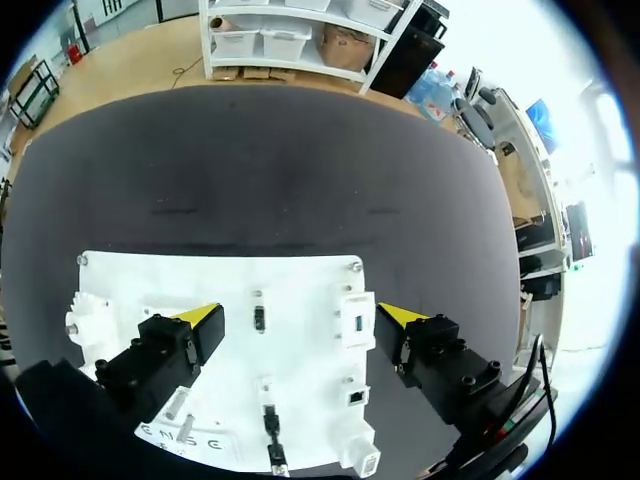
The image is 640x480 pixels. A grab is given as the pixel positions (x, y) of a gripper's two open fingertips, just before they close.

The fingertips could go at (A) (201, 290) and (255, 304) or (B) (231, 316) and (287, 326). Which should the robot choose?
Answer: B

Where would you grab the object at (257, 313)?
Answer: [[240, 318], [278, 317]]

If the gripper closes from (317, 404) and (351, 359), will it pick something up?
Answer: No

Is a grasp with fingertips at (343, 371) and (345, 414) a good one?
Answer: Yes

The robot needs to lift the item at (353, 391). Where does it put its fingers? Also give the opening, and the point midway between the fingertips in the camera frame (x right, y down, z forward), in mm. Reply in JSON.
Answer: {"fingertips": [[333, 407], [372, 376]], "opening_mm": 48, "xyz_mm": [42, 149, 155]}

